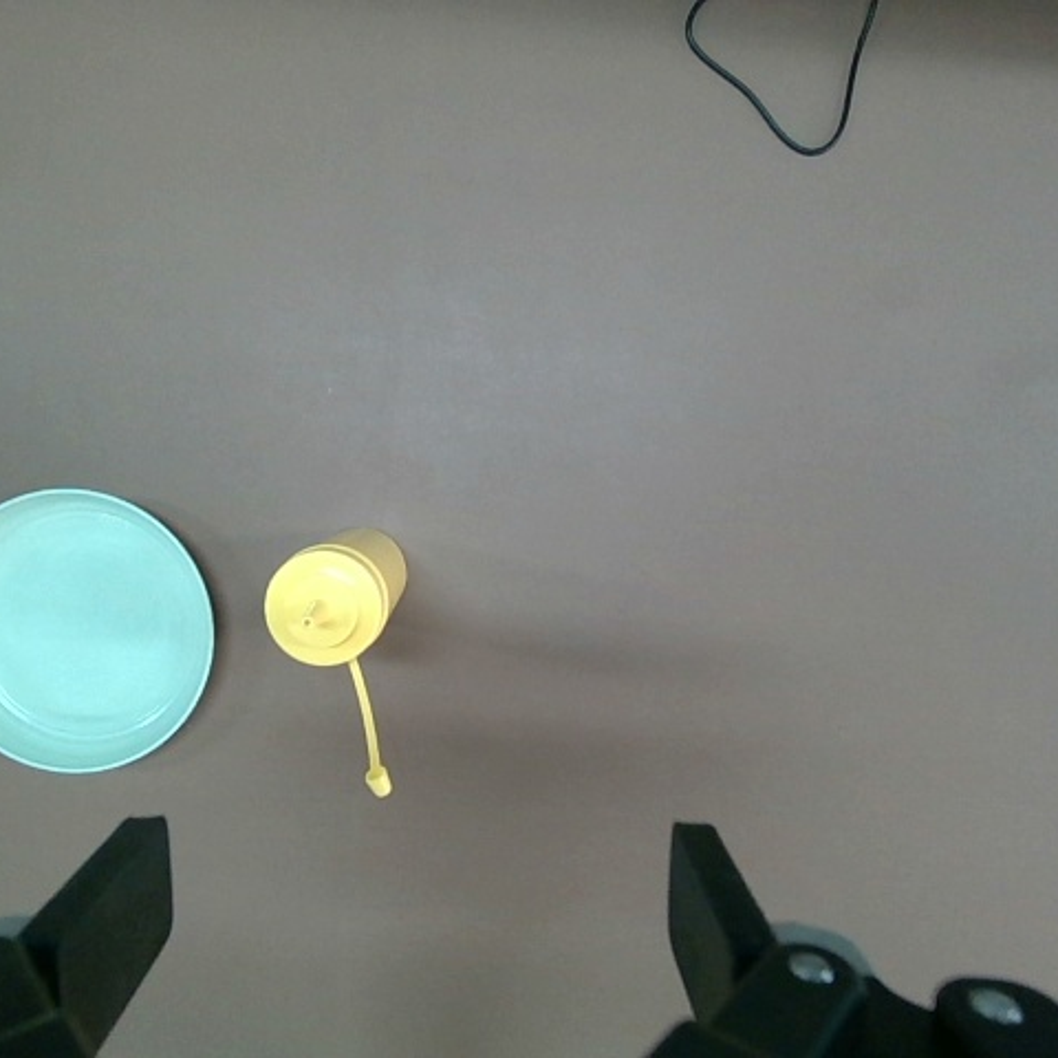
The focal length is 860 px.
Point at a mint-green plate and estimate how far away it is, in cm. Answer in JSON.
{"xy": [69, 605], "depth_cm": 60.2}
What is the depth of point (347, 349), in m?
0.599
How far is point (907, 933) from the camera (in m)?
0.628
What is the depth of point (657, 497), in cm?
60.6
